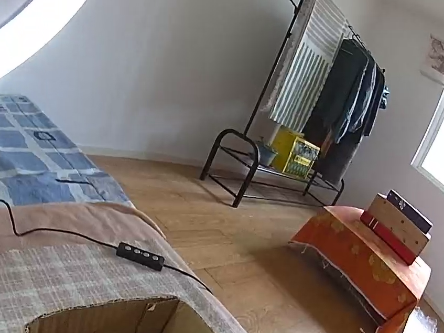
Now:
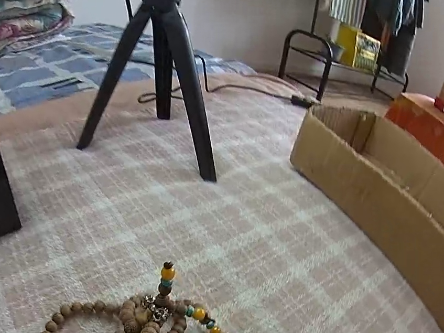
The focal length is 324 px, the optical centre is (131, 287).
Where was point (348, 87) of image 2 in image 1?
[276, 192]
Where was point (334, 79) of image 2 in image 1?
[261, 183]
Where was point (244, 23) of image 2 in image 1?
[178, 116]
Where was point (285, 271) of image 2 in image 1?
out of view
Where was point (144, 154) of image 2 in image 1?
out of view
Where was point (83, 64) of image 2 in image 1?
out of view
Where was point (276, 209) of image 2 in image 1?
out of view
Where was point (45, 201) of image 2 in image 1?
out of view
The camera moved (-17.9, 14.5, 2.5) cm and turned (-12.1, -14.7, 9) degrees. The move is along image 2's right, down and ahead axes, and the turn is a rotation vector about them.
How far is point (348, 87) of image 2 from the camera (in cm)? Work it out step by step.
In image 1: (276, 192)
Lens distortion: too large to triangulate
Depth: about 168.5 cm
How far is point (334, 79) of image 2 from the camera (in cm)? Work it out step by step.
In image 1: (261, 183)
Lens distortion: too large to triangulate
Depth: about 171.9 cm
